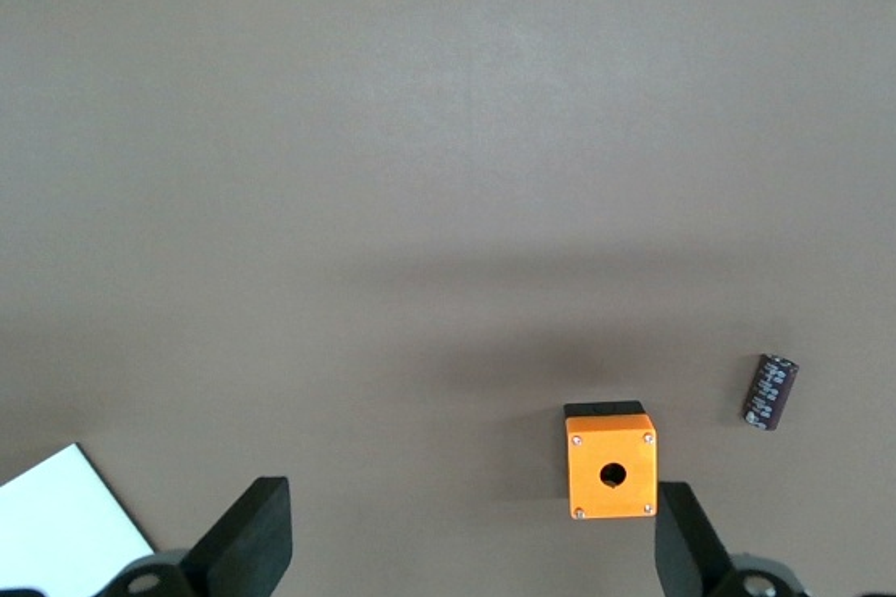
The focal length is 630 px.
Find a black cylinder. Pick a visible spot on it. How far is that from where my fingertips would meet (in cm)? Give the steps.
Where the fingertips would meet: pixel (479, 497), depth ~ 16.4 cm
Black cylinder: pixel (770, 392), depth ~ 54.5 cm
Forward = object depth - fingertip depth = 54.5 - 16.4 = 38.1 cm
Right of the fingertips ~ 23.0 cm
Down from the fingertips ~ 4.8 cm
Distance = sqrt(forward**2 + right**2 + down**2) = sqrt(38.1**2 + 23.0**2 + 4.8**2) = 44.8 cm
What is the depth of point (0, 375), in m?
0.57
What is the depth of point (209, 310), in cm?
55.5
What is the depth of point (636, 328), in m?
0.56
